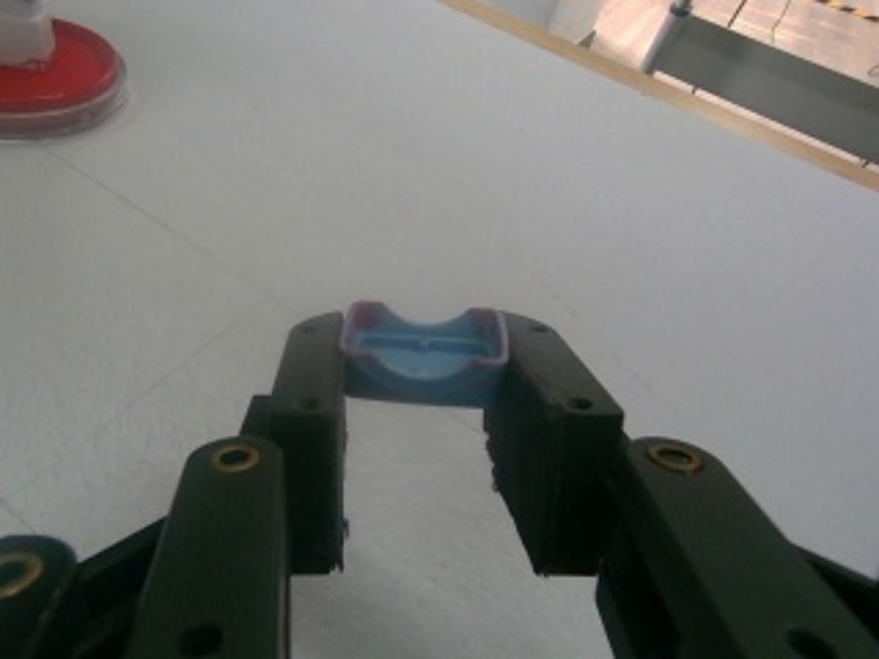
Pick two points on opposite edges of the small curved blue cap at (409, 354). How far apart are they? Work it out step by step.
Physical size ≈ 2.2 cm
Edges: (340, 351), (505, 359)
Size in pixels = √((505 - 340)² + (359 - 351)²) = 165 px
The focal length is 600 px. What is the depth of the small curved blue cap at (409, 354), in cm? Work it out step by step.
Distance from the camera = focal length · physical size / size in pixels = 600 · 2.2 / 165 = 8.0 cm
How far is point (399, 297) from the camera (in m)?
0.20
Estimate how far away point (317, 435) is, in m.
0.07
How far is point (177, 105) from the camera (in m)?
0.26
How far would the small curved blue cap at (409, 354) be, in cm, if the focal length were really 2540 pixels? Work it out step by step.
Distance from the camera = focal length · physical size / size in pixels = 2540 · 2.2 / 165 = 33.9 cm
